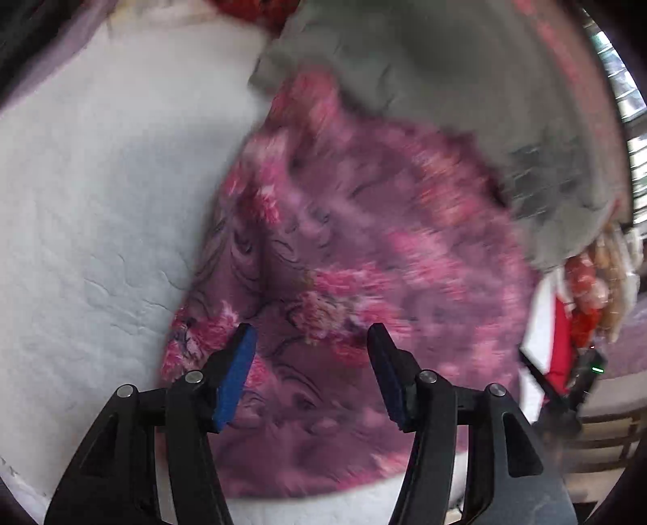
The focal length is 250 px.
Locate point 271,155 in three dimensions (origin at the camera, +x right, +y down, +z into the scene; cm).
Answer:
(-2.4, -6.3, 13.0)

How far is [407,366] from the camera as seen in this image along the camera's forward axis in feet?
0.270

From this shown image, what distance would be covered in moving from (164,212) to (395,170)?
0.162 metres

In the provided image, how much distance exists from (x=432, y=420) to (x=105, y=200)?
0.634 ft

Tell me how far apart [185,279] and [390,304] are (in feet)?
0.390

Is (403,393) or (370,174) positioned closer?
(403,393)

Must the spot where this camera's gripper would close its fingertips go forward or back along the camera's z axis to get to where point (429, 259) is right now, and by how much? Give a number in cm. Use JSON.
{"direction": "forward", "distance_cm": 3.2}

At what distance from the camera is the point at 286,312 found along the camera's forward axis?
121 millimetres

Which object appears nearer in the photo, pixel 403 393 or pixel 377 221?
pixel 403 393

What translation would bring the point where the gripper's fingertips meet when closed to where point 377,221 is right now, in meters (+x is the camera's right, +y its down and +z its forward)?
(0.041, -0.064, 0.023)

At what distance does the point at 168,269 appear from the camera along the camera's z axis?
12.8 cm

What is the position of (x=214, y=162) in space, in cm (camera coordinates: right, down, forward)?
(-6.7, -7.2, 15.0)

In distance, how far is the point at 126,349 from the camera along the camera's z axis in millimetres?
107

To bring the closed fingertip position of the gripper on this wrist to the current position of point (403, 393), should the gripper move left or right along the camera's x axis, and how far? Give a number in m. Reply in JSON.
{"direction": "right", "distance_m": 0.030}

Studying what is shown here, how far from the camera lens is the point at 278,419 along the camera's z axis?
4.52 inches

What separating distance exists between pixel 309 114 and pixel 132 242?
0.134 metres

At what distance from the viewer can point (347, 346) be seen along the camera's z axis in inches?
4.83

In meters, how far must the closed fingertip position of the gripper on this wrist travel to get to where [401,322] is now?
0.053

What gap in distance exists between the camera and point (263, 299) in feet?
0.403

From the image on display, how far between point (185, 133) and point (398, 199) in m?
0.164

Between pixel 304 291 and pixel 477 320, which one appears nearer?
pixel 304 291

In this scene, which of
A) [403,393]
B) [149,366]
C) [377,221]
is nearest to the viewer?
[403,393]

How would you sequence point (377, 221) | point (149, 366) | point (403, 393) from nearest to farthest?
point (403, 393) < point (149, 366) < point (377, 221)

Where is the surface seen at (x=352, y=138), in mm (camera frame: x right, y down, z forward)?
(29, -95, 165)

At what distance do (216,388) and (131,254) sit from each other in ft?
0.333

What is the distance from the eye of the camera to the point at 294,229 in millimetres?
127

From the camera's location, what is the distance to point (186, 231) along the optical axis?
13.7 cm
